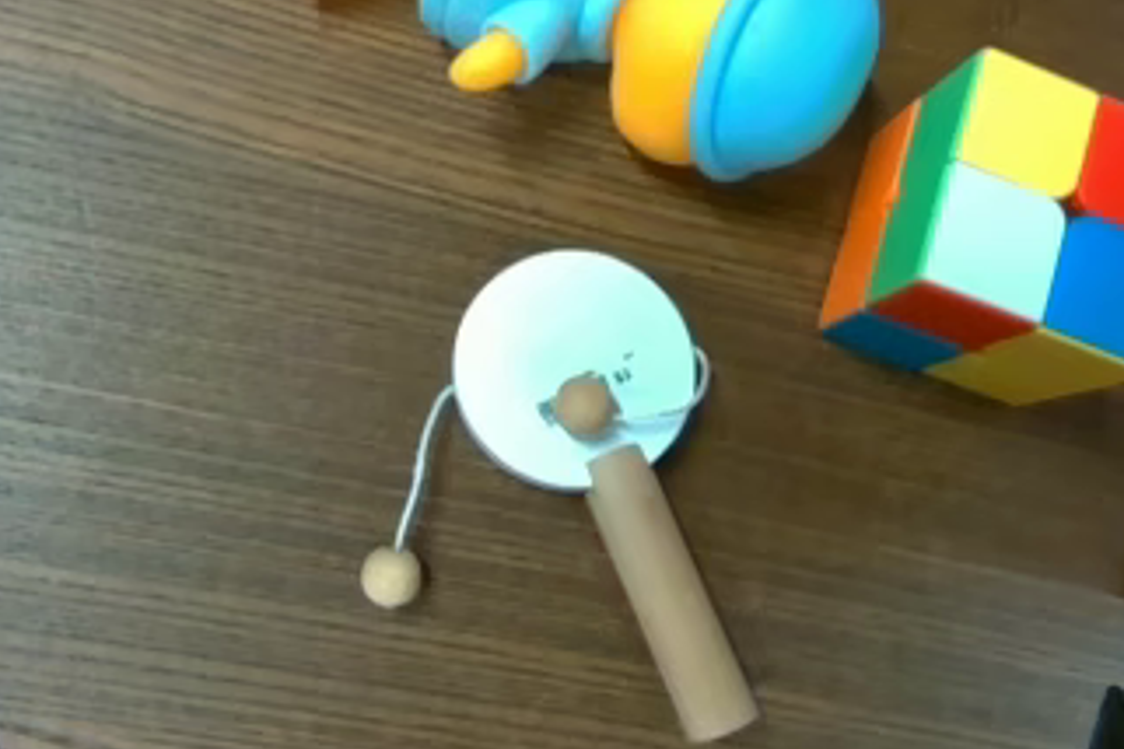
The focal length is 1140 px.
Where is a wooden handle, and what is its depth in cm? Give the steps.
Location: (695, 656)
Opposite edges: (608, 452), (726, 733)
Size in pixels = sqrt((726 - 608)^2 + (733 - 452)^2) = 305 px
True size: about 5.8 cm
Depth = focal length * true size / size in pixels = 1140 * 5.8 / 305 = 21.7 cm
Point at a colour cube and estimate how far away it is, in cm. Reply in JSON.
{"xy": [1006, 278], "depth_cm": 20.8}
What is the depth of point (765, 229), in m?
0.256
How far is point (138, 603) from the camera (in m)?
0.224
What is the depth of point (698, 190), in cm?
25.6
